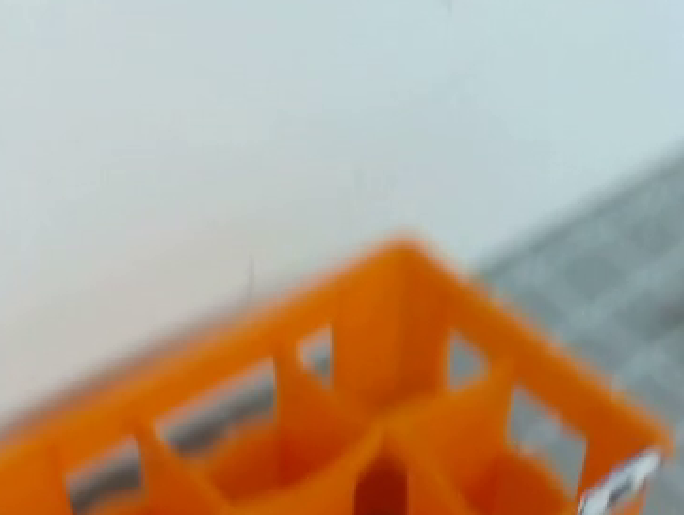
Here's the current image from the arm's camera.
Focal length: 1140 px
What's the depth of the holder at (398, 257) in this frame in centimetres?

49.7 cm

Tell me if pixel (479, 398) is beyond 70 cm from the camera.

Nope

What distance is there between pixel (504, 31) and the holder at (398, 257) in centimetres?

15.1 cm

Check the photo: how much farther is pixel (532, 187) than pixel (294, 331) in centimetres?

21.2 cm

camera to pixel (488, 261) distance pls
Give it in centimetres.

67.4 cm

How far are pixel (479, 398) and pixel (460, 12) from each other in centimetres?

19.3 cm

How far does the camera sit from pixel (460, 12) in centimetres?

55.5 cm

Estimate the camera's range to pixel (504, 31). Give it in centimetres.

58.5 cm

